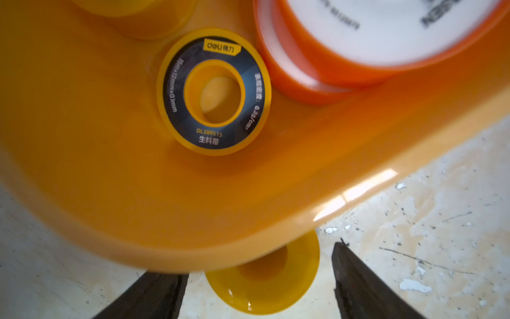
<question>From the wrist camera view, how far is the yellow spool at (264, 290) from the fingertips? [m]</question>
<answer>0.015 m.</answer>
